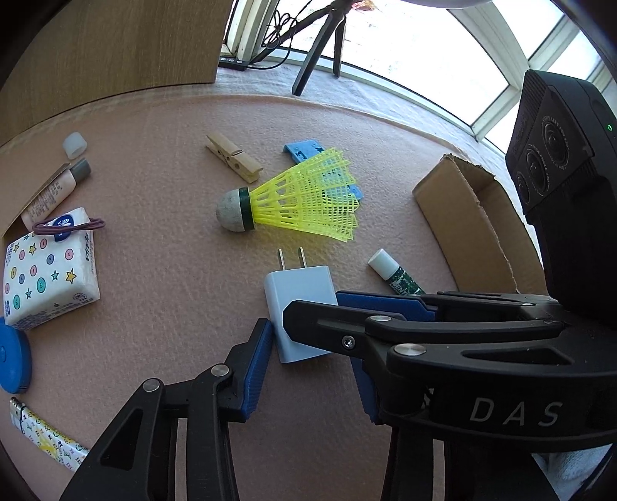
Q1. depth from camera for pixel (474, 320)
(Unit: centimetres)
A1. About 9.0cm from the camera.

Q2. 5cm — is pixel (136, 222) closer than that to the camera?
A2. no

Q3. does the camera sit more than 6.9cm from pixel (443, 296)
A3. yes

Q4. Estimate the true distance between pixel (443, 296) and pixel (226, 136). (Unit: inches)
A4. Looks like 8.1in.

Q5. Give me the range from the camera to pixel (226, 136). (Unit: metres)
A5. Depth: 0.179m.

